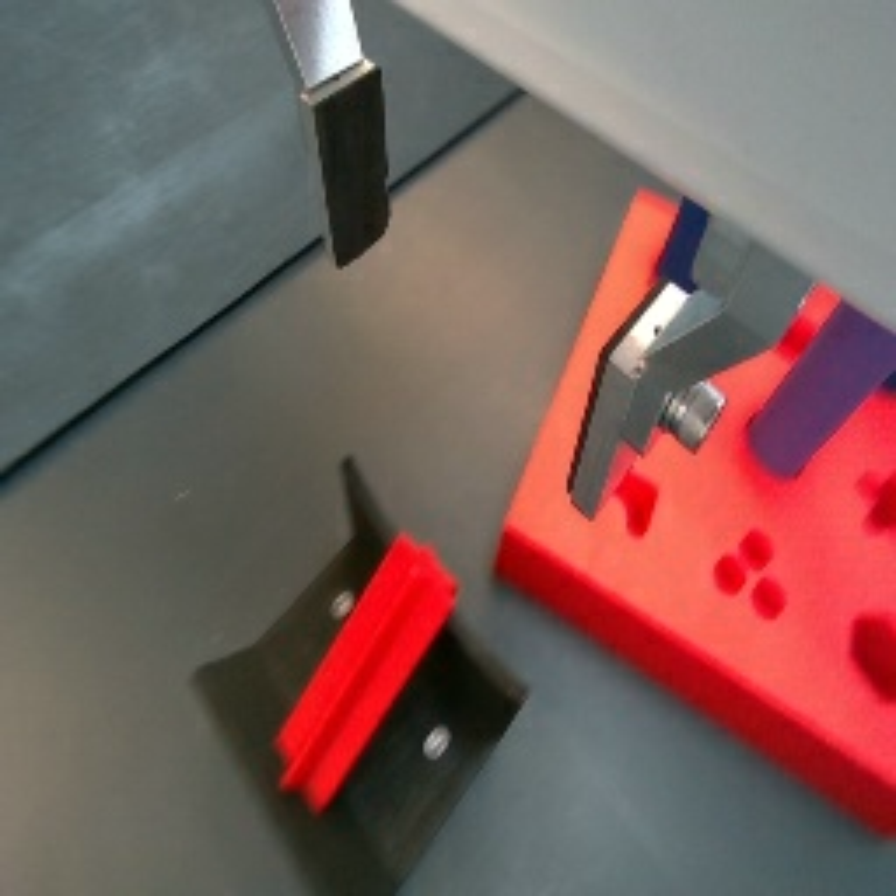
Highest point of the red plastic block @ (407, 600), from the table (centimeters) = 9
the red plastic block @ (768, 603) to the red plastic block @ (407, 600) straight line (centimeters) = 19
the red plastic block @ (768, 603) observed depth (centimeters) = 28
